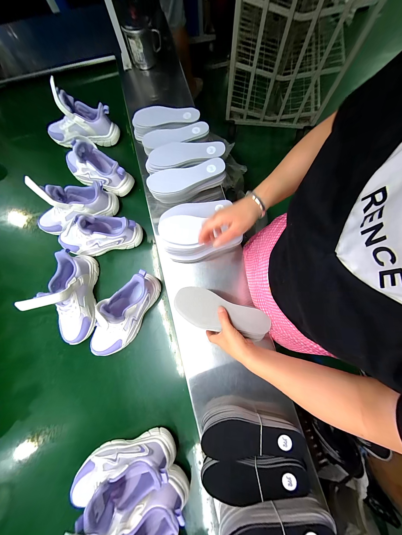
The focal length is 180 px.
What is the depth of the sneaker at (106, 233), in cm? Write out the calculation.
Opposite edges: (59, 235), (142, 239)
Physical span across the view ≈ 23.0 cm
Span in pixels = √((142 − 59)² + (239 − 235)²) = 83 px
Distance from the camera = focal length × physical span ÷ span in pixels = 180 × 23.0 ÷ 83 = 49.9 cm
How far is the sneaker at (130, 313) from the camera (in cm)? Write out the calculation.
Opposite edges: (145, 270), (96, 355)
Physical span across the view ≈ 24.4 cm
Span in pixels = √((145 − 96)² + (355 − 270)²) = 98 px
Distance from the camera = focal length × physical span ÷ span in pixels = 180 × 24.4 ÷ 98 = 44.8 cm
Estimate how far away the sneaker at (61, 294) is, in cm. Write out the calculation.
Opposite edges: (61, 250), (74, 345)
Physical span across the view ≈ 24.2 cm
Span in pixels = √((74 − 61)² + (345 − 250)²) = 96 px
Distance from the camera = focal length × physical span ÷ span in pixels = 180 × 24.2 ÷ 96 = 45.4 cm
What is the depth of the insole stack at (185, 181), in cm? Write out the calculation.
Opposite edges: (149, 191), (225, 172)
Physical span across the view ≈ 23.4 cm
Span in pixels = √((225 − 149)² + (191 − 172)²) = 78 px
Distance from the camera = focal length × physical span ÷ span in pixels = 180 × 23.4 ÷ 78 = 54.0 cm
